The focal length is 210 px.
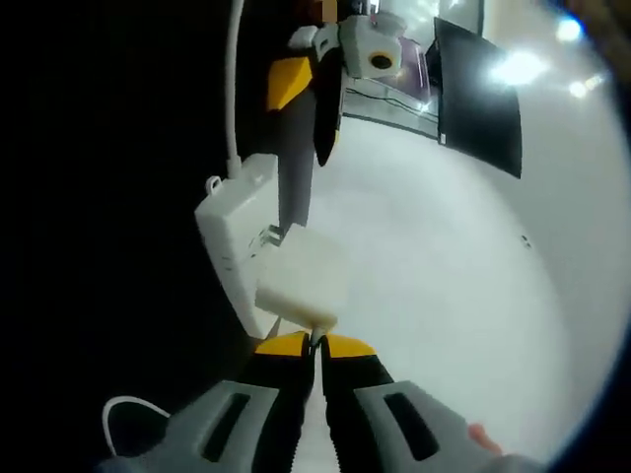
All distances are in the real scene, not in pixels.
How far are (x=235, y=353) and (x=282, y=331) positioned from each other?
34.6 centimetres

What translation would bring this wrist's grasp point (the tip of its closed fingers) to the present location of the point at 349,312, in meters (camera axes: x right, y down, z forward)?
(0.090, 0.173, 0.471)

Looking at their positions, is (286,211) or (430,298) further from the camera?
(430,298)

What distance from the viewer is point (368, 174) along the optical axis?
1.230 metres

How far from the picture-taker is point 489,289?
0.677 metres

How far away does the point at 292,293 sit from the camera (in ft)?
0.393

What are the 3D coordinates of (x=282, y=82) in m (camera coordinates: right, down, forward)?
(-0.023, -0.107, 0.113)

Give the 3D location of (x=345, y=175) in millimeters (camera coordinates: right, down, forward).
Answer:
(175, -367, 1191)

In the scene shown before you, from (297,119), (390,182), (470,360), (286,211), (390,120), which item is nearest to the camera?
(297,119)

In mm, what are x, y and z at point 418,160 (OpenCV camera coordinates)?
(891, -675, 1567)

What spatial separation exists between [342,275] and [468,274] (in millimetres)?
906

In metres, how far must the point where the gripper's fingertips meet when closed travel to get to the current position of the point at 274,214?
0.105

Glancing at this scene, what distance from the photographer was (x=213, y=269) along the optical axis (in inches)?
5.96

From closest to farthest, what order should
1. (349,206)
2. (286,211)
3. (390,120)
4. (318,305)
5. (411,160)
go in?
1. (318,305)
2. (286,211)
3. (349,206)
4. (411,160)
5. (390,120)

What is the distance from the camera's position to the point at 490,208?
1.185 metres

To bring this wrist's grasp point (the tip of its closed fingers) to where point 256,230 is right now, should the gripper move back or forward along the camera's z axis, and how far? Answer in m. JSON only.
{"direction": "forward", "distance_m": 0.021}

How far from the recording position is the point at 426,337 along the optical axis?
54.1 centimetres

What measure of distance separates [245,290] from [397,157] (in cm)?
169.7

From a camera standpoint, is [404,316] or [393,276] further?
[393,276]

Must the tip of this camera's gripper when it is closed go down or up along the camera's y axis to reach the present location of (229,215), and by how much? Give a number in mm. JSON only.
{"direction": "up", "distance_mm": 69}

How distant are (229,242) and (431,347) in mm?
665

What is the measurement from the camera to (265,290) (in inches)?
4.82

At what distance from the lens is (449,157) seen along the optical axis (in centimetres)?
182.3

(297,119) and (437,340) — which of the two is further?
(437,340)

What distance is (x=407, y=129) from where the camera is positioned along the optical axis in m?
2.282

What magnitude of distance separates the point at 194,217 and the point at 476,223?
4.639ft

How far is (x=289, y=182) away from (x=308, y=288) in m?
0.288
